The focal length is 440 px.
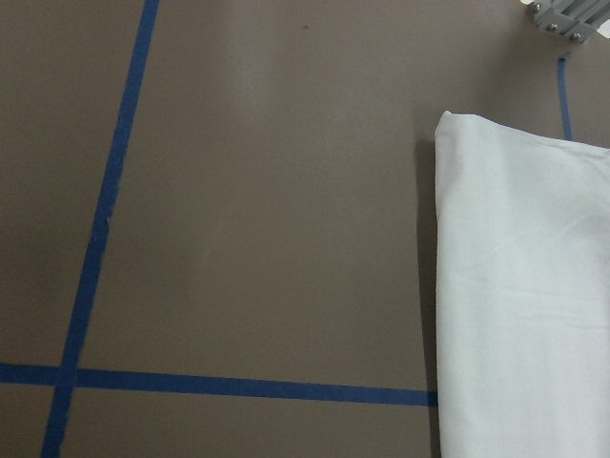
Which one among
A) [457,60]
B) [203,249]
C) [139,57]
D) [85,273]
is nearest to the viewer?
[85,273]

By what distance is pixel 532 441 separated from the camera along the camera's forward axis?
320 mm

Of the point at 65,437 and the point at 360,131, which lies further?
the point at 360,131

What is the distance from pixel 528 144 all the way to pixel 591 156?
77 millimetres

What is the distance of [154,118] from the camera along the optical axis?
302mm

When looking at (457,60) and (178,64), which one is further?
(457,60)

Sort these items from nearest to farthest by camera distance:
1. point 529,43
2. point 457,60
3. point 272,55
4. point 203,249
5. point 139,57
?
point 203,249, point 139,57, point 272,55, point 457,60, point 529,43

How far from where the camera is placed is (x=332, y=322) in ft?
0.989

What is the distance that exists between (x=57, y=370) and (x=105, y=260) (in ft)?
0.214

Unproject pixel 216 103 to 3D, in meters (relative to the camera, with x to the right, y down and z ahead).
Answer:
(-0.064, -0.092, 0.320)

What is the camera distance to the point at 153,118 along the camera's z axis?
301 millimetres

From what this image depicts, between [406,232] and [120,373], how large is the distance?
0.219m

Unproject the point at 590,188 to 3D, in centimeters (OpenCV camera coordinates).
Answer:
(26.9, -4.1, 41.7)

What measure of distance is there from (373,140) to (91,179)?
0.207 metres

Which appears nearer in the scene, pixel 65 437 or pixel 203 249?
pixel 65 437

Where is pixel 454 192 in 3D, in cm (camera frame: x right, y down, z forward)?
(11.9, -3.2, 35.5)

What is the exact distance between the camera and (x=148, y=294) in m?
0.269

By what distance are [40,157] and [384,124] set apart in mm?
249

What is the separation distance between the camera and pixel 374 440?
28.8 cm

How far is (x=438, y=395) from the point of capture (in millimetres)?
310

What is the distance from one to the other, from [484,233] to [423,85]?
14.0 centimetres

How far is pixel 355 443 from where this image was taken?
11.16 inches

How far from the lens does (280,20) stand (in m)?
0.360
